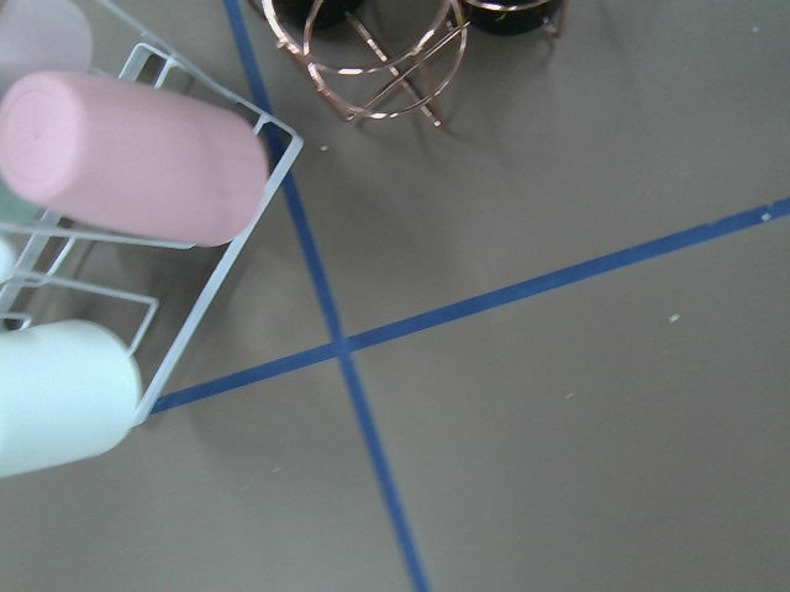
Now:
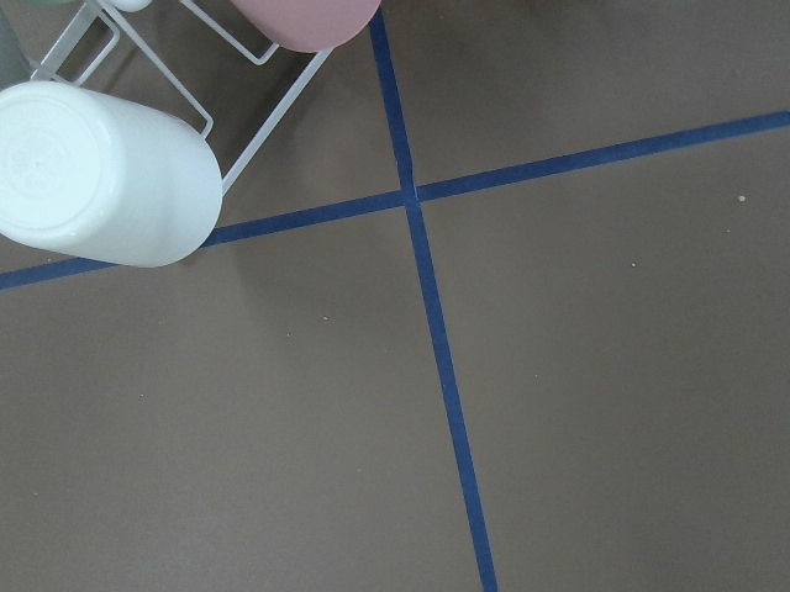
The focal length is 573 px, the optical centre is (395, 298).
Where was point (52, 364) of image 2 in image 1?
[46, 526]
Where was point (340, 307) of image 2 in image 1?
[287, 459]
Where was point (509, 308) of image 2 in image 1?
[447, 449]
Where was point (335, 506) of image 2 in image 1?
out of view
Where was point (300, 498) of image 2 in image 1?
out of view
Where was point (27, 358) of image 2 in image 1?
[26, 522]
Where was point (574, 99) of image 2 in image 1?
[485, 240]
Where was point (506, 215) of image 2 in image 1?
[433, 357]
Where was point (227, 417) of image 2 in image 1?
[196, 569]
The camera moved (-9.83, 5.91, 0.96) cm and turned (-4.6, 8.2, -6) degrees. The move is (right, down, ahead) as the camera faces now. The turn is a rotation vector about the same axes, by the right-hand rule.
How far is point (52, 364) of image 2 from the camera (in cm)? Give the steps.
Same point in image 1: (46, 526)
Lens distortion: small
Corrected for the turn = (46, 526) rotated by (4.6, -8.2, 6) degrees = (-88, 451)
Disparity in x = -88 - 52 = -140 px
Pixels from centre = -88 - 395 = -483 px
Depth = (focal length · move right - pixels from centre · move ahead) / disparity = (573 · (-9.83) - (-483) · 0.96) / (-140) = (-5632.59 - (-463.68)) / (-140) = -5168.91 / (-140) = 36.9 cm
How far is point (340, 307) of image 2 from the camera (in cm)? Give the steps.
Same point in image 1: (287, 459)
Lens distortion: small
Corrected for the turn = (287, 459) rotated by (4.6, -8.2, 6) degrees = (188, 399)
Disparity in x = 188 - 340 = -152 px
Pixels from centre = 188 - 395 = -207 px
Depth = (focal length · move right - pixels from centre · move ahead) / disparity = (573 · (-9.83) - (-207) · 0.96) / (-152) = (-5632.59 - (-198.72)) / (-152) = -5433.87 / (-152) = 35.7 cm
